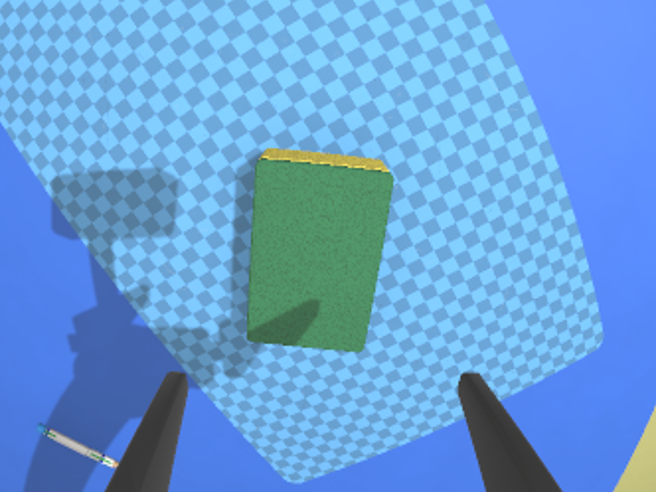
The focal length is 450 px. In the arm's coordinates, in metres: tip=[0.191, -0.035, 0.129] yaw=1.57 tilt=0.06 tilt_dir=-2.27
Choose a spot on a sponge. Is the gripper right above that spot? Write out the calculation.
Sponge: pixel (315, 247)
Where the gripper would land: (322, 241)
Offset right in the image ≈ -0.004 m
Offset up in the image ≈ -0.004 m
Image right, in the arm's axes = (cos(yaw), sin(yaw)) = (cos(1.57), sin(1.57)) = (0.001, 1.000)
Image up, in the arm's axes = (-sin(yaw), cos(yaw)) = (-1.000, 0.001)
Move = offset right * image right + offset up * image up = -0.004 * (0.001, 1.000) + (-0.004) * (-1.000, 0.001) = (0.004, -0.004) m
New position = tip + move = (0.191, -0.035) + (0.004, -0.004) = (0.195, -0.039) m
Length of the move = sqrt(0.004^2 + (-0.004)^2) = 0.006 m
Lined up (within 0.02 m)? 0.006 < 0.02, so yes
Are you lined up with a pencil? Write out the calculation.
Pencil: pixel (78, 445)
Where the gripper would land: (322, 241)
Offset right in the image ≈ -0.213 m
Offset up in the image ≈ -0.213 m
Image right, in the arm's axes = (cos(yaw), sin(yaw)) = (cos(1.57), sin(1.57)) = (0.001, 1.000)
Image up, in the arm's axes = (-sin(yaw), cos(yaw)) = (-1.000, 0.001)
Move = offset right * image right + offset up * image up = -0.213 * (0.001, 1.000) + (-0.213) * (-1.000, 0.001) = (0.213, -0.213) m
New position = tip + move = (0.191, -0.035) + (0.213, -0.213) = (0.404, -0.248) m
Length of the move = sqrt(0.213^2 + (-0.213)^2) = 0.301 m
Lined up (within 0.02 m)? 0.301 >= 0.02, so no
